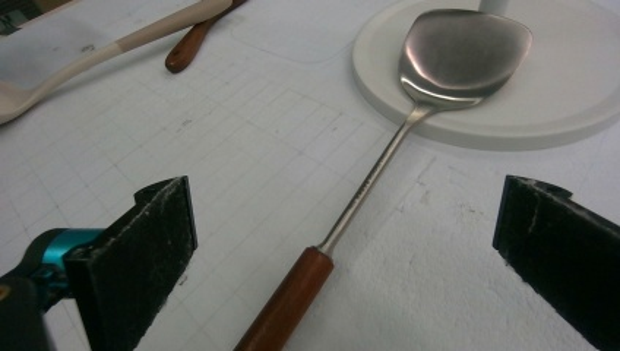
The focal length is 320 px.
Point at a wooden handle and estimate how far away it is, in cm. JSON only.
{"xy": [278, 318], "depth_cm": 14.1}
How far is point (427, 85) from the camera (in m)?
0.22
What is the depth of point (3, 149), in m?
0.29
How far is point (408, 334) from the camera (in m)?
0.15
